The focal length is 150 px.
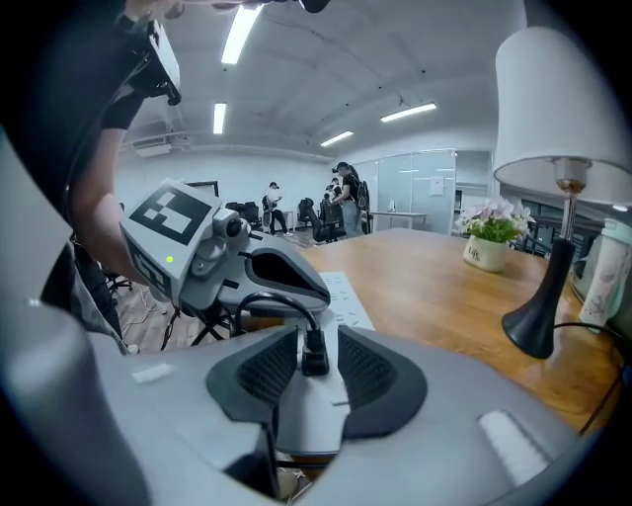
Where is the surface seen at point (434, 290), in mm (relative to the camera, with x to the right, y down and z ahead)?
(217, 68, 228)

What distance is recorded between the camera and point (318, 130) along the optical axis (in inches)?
163.11

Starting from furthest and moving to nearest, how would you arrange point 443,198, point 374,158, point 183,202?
point 374,158 → point 443,198 → point 183,202

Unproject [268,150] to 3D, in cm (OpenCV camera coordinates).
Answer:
(-160.9, -341.0, 428.5)

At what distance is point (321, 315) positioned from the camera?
15.2cm

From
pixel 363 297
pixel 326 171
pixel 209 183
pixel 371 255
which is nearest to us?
pixel 363 297

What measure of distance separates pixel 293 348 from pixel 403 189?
468.2cm

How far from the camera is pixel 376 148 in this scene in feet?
12.868

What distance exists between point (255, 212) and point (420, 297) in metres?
4.590

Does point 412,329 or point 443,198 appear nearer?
point 412,329

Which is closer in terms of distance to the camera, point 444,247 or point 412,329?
point 412,329

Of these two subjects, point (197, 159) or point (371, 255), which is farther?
point (197, 159)

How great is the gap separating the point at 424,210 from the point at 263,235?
445.1 cm

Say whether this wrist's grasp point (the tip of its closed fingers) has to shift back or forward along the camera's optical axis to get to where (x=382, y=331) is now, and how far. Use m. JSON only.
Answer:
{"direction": "forward", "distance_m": 0.054}

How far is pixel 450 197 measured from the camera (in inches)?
110.74

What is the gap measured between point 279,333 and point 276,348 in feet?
0.043

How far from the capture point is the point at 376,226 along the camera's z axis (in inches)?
164.10

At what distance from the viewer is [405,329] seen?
15.7cm

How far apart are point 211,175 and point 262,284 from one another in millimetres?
5205

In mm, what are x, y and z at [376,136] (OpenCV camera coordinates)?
(1878, -3630, 3793)

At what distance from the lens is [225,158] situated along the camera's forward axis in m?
3.738

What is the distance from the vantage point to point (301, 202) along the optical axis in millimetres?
5266

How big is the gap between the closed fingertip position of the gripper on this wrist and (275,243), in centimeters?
9.6

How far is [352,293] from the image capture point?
0.647 feet

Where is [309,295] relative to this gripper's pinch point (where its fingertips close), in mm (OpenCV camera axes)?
(0, -13, 33)

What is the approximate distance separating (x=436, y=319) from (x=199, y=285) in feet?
0.901

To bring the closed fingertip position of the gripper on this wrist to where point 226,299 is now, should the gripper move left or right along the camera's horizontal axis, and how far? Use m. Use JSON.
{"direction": "left", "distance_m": 0.066}
